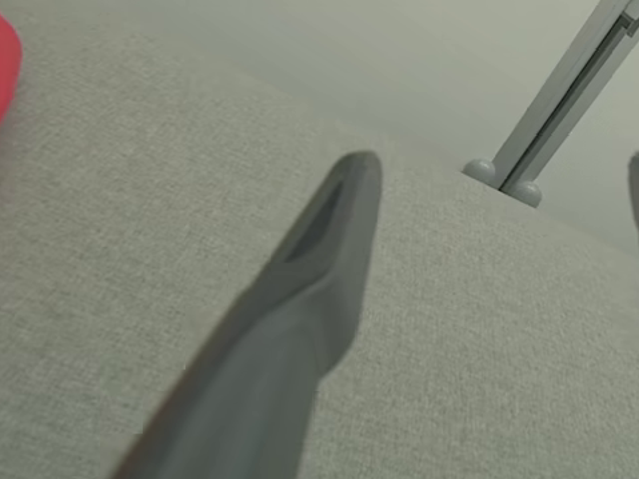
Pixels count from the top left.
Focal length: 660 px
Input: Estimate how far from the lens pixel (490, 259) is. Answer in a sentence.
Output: In camera coordinates, pixel (490, 259) has a depth of 40.8 cm.
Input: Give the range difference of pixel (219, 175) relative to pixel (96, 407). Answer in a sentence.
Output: Along the viewing axis, pixel (219, 175) lies beyond pixel (96, 407) by 11.1 cm.
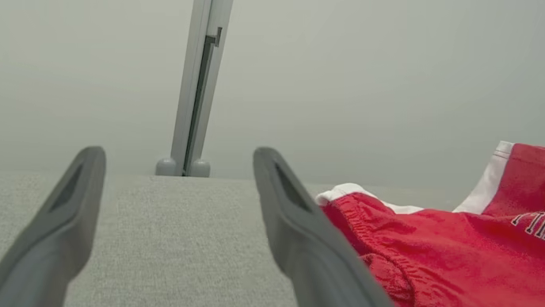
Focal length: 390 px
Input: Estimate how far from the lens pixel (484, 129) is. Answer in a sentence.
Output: In camera coordinates, pixel (484, 129) has a depth of 100.4 cm.
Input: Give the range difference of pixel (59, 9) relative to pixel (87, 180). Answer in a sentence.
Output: Along the viewing axis, pixel (59, 9) lies beyond pixel (87, 180) by 46.7 cm.
